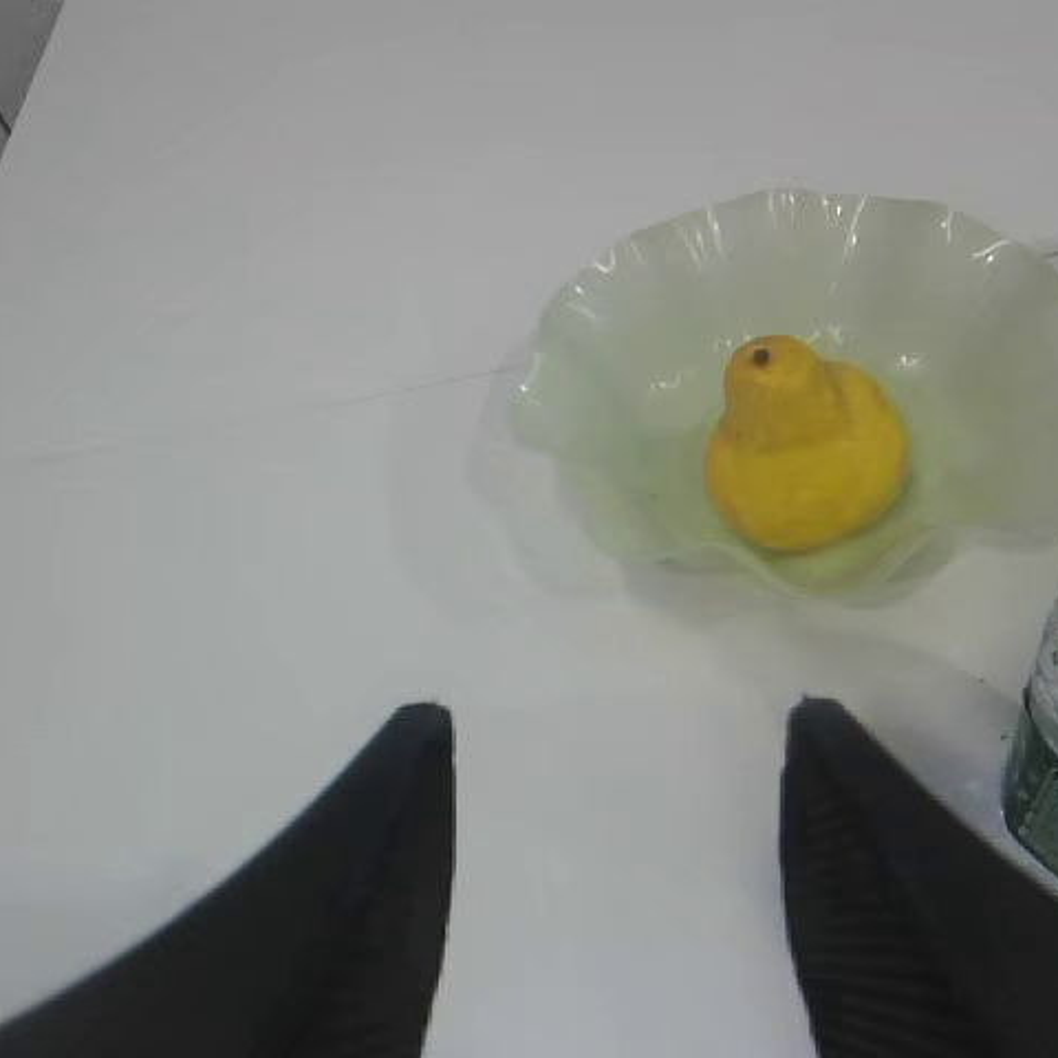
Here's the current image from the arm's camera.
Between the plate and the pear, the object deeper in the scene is the plate.
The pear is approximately 0.071 metres in width.
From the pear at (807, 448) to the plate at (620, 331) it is 0.123 metres.
